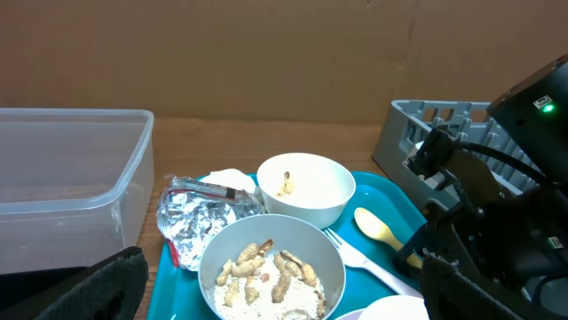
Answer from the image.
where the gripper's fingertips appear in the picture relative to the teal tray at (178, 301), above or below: above
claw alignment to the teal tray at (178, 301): 9.2 centimeters to the left, then 14.8 centimeters down
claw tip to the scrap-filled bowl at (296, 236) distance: 19.5 centimeters
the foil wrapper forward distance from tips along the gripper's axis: 16.9 centimeters
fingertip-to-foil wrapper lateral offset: 8.5 centimeters to the left
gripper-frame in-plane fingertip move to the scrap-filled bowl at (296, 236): 1.2 centimeters to the right, then 12.0 centimeters down
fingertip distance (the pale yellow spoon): 26.9 centimeters
